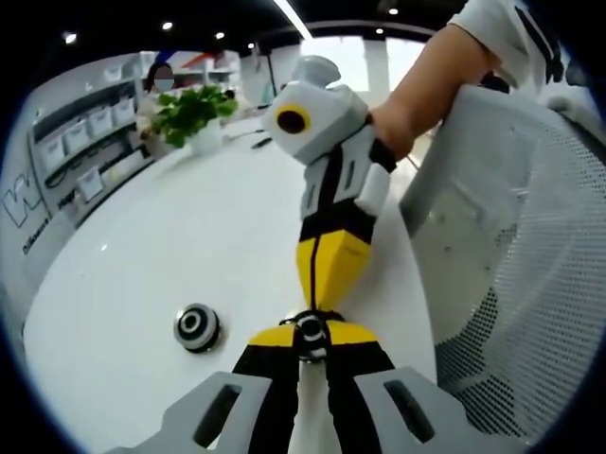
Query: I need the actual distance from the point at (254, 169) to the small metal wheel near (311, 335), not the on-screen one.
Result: 381 mm
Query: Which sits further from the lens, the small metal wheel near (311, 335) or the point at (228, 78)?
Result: the point at (228, 78)
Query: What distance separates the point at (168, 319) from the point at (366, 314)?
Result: 188 mm
